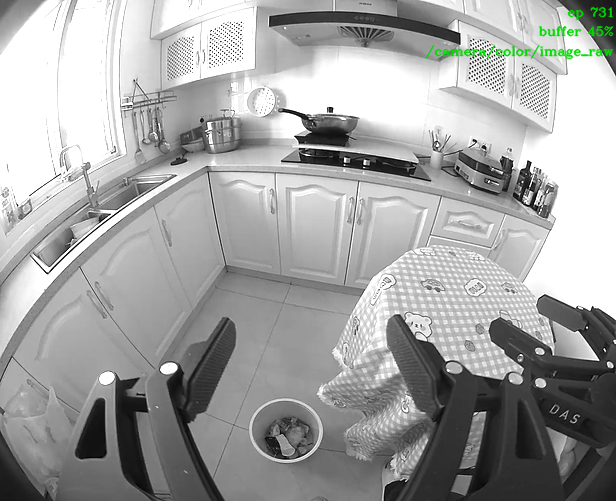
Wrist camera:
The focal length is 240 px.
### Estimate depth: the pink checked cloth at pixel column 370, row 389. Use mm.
485 mm.

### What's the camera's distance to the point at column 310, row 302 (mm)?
1431 mm.

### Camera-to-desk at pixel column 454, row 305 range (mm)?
502 mm.

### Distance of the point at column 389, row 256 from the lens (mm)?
1232 mm.

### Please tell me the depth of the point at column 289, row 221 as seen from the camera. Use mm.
1247 mm.

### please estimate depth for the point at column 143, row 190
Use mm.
1066 mm.

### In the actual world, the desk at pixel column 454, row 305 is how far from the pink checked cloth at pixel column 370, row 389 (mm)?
292 mm.

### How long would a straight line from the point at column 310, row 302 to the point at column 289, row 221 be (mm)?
513 mm.

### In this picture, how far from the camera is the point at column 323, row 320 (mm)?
1321 mm.

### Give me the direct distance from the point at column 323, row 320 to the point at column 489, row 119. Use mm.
1730 mm.

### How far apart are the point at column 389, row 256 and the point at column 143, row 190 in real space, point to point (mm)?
1440 mm.

